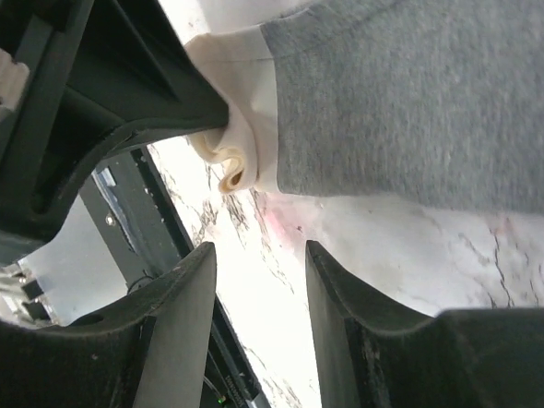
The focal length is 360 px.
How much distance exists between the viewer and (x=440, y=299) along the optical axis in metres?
0.159

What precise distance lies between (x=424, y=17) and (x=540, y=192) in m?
0.067

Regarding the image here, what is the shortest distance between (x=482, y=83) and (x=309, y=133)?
0.069 metres

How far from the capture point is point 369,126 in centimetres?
14.0

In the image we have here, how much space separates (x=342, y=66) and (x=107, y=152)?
0.092 metres

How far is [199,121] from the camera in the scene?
146mm

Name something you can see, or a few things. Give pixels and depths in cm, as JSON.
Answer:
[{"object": "waistband roll", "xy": [236, 139], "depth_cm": 17.0}, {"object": "grey fabric", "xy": [419, 99], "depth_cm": 12.5}]

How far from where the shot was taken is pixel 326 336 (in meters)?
0.086

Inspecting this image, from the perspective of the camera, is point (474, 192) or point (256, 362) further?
point (256, 362)

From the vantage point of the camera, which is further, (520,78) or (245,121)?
(245,121)

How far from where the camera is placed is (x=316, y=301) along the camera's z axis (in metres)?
0.103

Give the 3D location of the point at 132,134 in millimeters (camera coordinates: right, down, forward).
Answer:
(-42, -21, 110)

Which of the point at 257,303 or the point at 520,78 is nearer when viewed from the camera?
the point at 520,78

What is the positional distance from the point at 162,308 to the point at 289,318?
0.546ft

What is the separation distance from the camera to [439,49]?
0.116 meters

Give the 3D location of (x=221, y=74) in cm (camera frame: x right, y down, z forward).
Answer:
(-2.4, -6.2, 17.2)

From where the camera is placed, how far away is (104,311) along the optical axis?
0.080m

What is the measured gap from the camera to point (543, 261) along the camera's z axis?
0.415 ft
